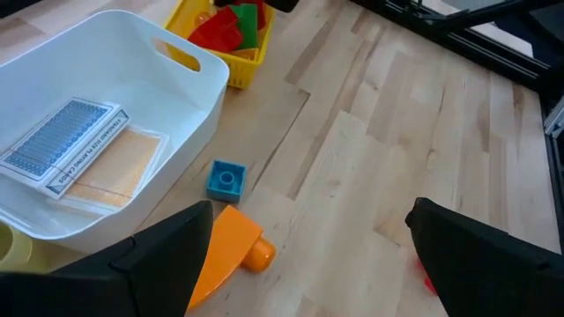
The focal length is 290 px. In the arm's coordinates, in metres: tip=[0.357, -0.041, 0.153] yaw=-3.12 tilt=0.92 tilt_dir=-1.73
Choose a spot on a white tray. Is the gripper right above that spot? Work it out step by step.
White tray: pixel (190, 97)
Where the gripper would land: (251, 281)
Gap right in the picture ≈ -0.082 m
Gap up in the picture ≈ 0.183 m
Picture right, in the arm's axes = (cos(yaw), sin(yaw)) = (cos(-3.12), sin(-3.12)) = (-1.000, -0.022)
Picture up, in the arm's axes = (-sin(yaw), cos(yaw)) = (0.022, -1.000)
Move = gap right · picture right + gap up · picture up = -0.082 · (-1.000, -0.022) + 0.183 · (0.022, -1.000) = (0.086, -0.181) m
Target = tip + move = (0.357, -0.041) + (0.086, -0.181) = (0.443, -0.222) m
Length of the move = √(0.086² + (-0.181)²) = 0.200 m
Lined up (within 0.02 m)? 0.200 ≥ 0.02, so no
